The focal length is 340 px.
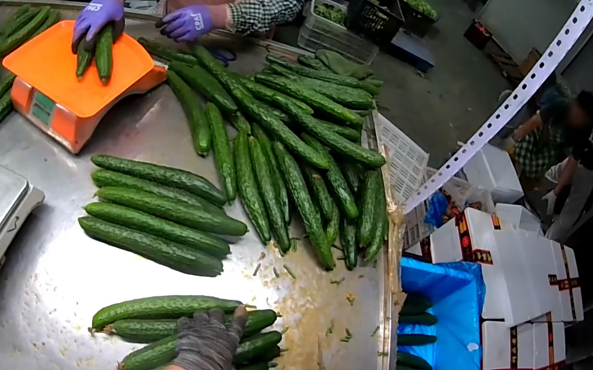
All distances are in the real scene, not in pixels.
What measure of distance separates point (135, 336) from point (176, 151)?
37.9 cm

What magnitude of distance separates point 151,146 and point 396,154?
0.957m

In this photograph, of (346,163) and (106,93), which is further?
(346,163)

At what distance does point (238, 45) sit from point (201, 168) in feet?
1.482

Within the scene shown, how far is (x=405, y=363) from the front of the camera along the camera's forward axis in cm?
87.0

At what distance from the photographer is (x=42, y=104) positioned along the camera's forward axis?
0.523 meters

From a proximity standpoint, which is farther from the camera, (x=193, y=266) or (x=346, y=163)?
(x=346, y=163)

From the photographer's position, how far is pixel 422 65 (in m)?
2.962

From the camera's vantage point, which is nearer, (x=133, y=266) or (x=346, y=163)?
(x=133, y=266)

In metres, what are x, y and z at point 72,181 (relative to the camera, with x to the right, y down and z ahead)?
(-0.417, -0.008, 0.542)

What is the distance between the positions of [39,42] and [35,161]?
0.861 feet

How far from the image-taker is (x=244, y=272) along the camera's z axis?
58.7 cm

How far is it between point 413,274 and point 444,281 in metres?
0.134

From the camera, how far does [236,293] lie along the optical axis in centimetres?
55.7

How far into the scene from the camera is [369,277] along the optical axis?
26.52 inches

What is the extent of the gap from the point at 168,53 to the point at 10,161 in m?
0.471

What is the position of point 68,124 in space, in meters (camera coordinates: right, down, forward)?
(-0.412, -0.116, 0.517)

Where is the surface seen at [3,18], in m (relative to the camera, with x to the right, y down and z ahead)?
(-0.888, -0.558, 0.681)

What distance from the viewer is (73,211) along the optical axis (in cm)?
51.5

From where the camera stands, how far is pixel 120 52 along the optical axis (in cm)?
59.3

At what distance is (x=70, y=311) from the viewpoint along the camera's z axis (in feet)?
1.403
